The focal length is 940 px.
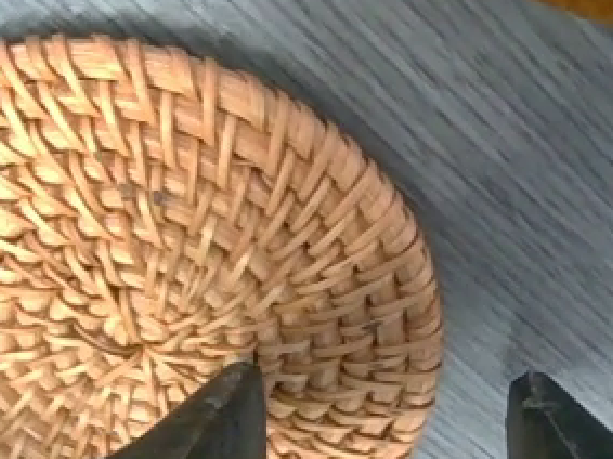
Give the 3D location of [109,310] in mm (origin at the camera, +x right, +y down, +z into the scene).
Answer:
(-30, 13, 148)

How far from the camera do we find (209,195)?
0.133m

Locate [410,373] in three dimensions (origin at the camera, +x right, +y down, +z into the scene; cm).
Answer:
(1.7, 2.3, 14.6)

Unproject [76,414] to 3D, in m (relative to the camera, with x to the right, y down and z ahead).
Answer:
(-0.038, 0.031, 0.159)

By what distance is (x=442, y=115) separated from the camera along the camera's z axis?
0.130 m

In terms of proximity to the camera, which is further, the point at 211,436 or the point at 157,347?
the point at 157,347

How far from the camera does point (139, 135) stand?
12.9 cm

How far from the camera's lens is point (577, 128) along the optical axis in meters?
0.128

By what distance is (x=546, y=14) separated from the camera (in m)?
0.121

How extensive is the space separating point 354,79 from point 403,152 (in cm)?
1.3

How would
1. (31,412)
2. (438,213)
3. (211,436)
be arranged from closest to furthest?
1. (211,436)
2. (438,213)
3. (31,412)

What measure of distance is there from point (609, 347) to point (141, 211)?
0.076 meters

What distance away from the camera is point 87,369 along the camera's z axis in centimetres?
15.4

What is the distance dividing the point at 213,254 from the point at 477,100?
4.4 cm

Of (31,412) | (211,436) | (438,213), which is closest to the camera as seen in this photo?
(211,436)

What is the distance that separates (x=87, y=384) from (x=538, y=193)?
79 mm

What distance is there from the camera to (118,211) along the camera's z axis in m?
0.137

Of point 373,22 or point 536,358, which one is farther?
point 536,358

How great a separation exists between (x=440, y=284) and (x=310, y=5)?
4.7cm

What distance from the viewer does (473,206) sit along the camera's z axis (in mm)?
137

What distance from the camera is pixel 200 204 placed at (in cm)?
13.4
